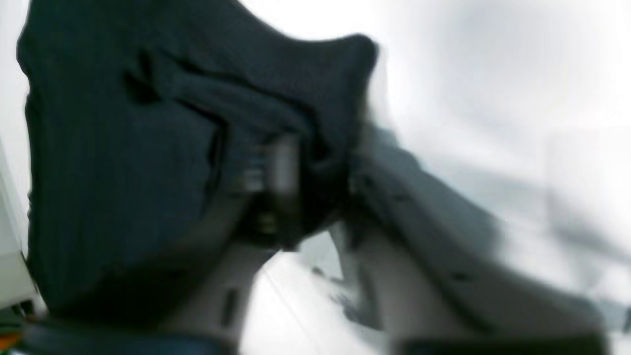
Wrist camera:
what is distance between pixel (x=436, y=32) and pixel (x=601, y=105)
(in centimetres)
Roughly 5.0 centimetres.
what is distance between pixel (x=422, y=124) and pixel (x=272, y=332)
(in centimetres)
Roughly 14.4 centimetres.
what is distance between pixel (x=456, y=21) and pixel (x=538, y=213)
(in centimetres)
Roughly 6.5 centimetres.
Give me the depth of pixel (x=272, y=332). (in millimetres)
Depth: 161 millimetres.
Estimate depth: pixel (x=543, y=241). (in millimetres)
Depth: 84 millimetres.
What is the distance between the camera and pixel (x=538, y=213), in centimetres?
About 8.3 centimetres from the camera.
